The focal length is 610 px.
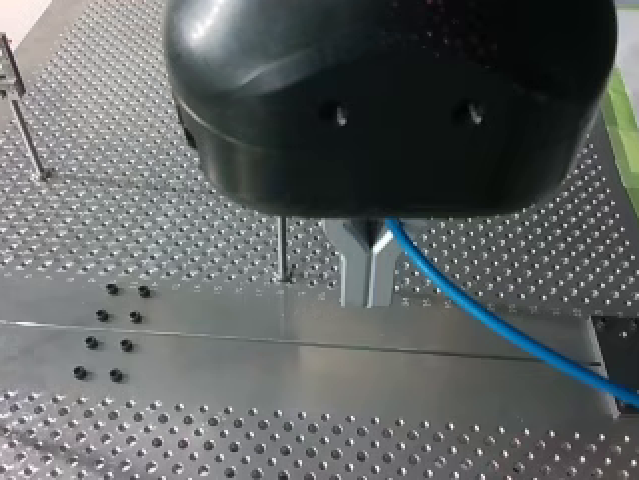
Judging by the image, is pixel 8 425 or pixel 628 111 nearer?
pixel 8 425

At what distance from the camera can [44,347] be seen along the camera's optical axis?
20.74 inches

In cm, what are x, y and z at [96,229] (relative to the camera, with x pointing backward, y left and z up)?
(-62.4, 22.8, 1.1)

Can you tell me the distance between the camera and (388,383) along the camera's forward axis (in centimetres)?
51.3

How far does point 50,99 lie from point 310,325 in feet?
1.560

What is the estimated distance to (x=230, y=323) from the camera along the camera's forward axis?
1.808 ft

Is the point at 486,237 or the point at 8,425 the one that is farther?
the point at 486,237

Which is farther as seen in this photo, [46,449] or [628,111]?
[628,111]

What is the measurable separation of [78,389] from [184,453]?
109 millimetres

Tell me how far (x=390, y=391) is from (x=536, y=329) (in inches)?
6.07

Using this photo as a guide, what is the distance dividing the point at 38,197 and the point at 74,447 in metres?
0.300

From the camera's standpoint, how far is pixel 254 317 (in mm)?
557

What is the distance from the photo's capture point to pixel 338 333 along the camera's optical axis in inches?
21.52

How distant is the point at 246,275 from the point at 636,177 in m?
0.467

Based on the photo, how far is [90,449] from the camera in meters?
0.465

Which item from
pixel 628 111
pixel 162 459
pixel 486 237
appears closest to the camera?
pixel 162 459

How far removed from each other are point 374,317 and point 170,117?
0.382 metres

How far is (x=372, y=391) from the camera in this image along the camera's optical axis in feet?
1.666

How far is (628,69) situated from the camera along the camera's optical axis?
0.874 m

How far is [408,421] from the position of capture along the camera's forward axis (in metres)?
0.491

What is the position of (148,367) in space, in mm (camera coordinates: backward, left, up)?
(-517, 146, -108)

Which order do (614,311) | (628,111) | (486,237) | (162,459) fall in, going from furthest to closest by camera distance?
(628,111), (486,237), (614,311), (162,459)

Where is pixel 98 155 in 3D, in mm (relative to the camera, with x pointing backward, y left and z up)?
(-705, 255, 98)
